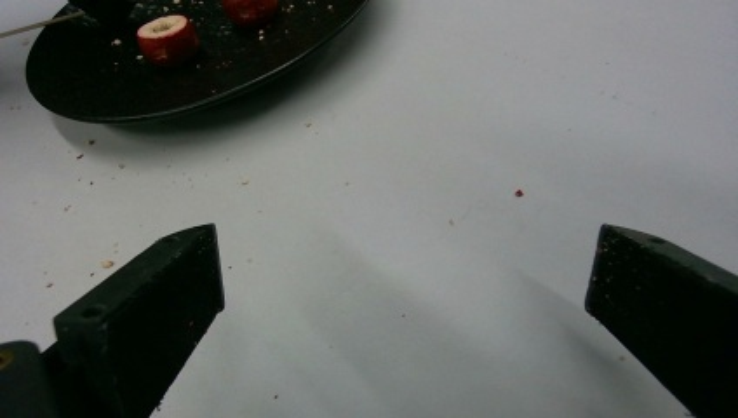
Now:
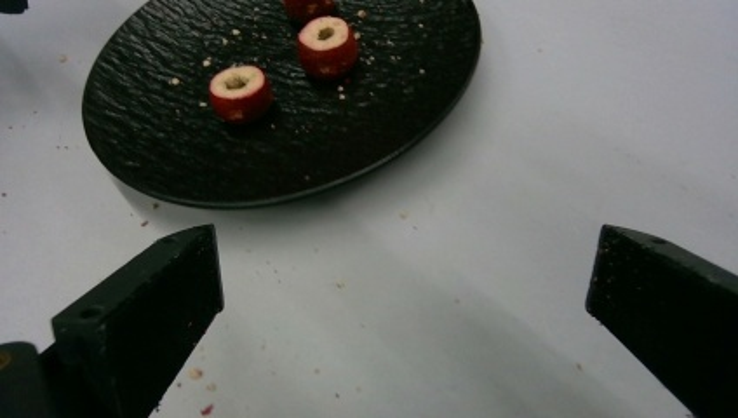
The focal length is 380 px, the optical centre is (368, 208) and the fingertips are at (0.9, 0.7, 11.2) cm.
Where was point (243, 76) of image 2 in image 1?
[169, 22]
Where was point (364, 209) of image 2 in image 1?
[274, 124]
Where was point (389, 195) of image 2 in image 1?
[298, 111]
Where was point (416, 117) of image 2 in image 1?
[321, 32]
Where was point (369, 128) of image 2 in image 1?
[279, 54]
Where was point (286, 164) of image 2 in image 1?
[201, 88]
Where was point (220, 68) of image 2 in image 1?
[149, 19]
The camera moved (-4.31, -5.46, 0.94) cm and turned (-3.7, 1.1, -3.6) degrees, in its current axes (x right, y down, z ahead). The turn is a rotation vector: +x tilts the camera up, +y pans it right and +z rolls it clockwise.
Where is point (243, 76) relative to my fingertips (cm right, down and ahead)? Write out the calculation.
Match in image 1: (169, 22)
Lens distortion: small
Corrected for the turn = (169, 22) rotated by (3.7, -1.1, 3.6) degrees = (166, -25)
Parallax in y = -25 − 76 = -101 px
Pixels from centre = -25 − 208 = -233 px
Depth = (focal length × move down − pixels from centre × move ahead) / parallax = (380 × (-5.46) − (-233) × 0.94) / (-101) = (-2074.8 − (-219.02)) / (-101) = -1855.78 / (-101) = 18.4 cm
Right of the camera = (x − centre x) × depth / focal length = (243 − 368) × 18.4 / 380 = -6.1 cm
Down from the camera = (y − centre y) × depth / focal length = (76 − 208) × 18.4 / 380 = -6.4 cm
Offset = (right, down, depth) − fingertips = (-6.1, -6.4, 18.4) − (0.9, 0.7, 11.2) = (-7.0, -7.1, 7.2) cm
Would the fingertips close on that exact spot? no
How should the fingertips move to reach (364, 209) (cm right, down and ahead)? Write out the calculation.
Match in image 1: (274, 124)
Lens distortion: small
Corrected for the turn = (274, 124) rotated by (3.7, -1.1, 3.6) degrees = (271, 91)
Parallax in y = 91 − 209 = -118 px
Pixels from centre = 91 − 208 = -117 px
Depth = (focal length × move down − pixels from centre × move ahead) / parallax = (380 × (-5.46) − (-117) × 0.94) / (-118) = (-2074.8 − (-109.98)) / (-118) = -1964.82 / (-118) = 16.7 cm
Right of the camera = (x − centre x) × depth / focal length = (364 − 368) × 16.7 / 380 = -0.2 cm
Down from the camera = (y − centre y) × depth / focal length = (209 − 208) × 16.7 / 380 = 0.0 cm
Offset = (right, down, depth) − fingertips = (-0.2, 0.0, 16.7) − (0.9, 0.7, 11.2) = (-1.1, -0.7, 5.5) cm
Would the fingertips close on that exact spot? no
